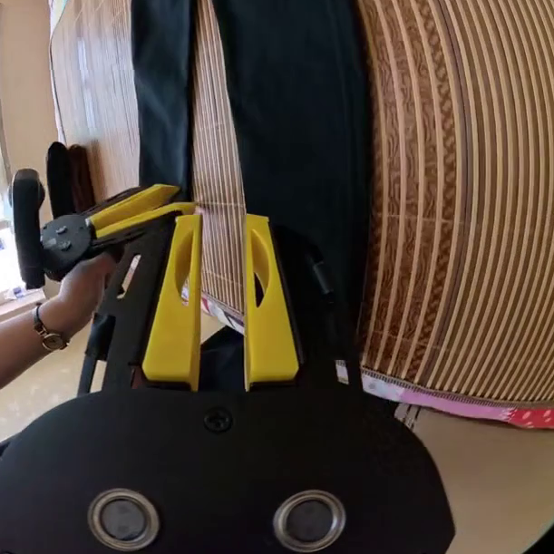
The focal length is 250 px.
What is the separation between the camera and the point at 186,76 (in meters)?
0.185

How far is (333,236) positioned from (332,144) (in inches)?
2.37

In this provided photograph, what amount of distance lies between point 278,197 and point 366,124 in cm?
8.1

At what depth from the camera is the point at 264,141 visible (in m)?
0.168

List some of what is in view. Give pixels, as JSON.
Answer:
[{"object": "pants", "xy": [272, 53]}]

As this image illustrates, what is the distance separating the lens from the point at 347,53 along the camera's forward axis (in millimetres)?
107

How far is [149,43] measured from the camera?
0.606 feet

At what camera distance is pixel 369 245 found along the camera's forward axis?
163 mm

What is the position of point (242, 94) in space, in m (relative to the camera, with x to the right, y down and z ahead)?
(-0.021, -0.137, 0.158)

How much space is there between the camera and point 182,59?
17.7 cm

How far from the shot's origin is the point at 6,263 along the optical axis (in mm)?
922

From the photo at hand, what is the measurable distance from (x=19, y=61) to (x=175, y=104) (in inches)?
60.87

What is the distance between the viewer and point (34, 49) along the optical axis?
0.523 metres

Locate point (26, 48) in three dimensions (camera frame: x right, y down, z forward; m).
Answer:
(-1.291, -1.179, 0.487)
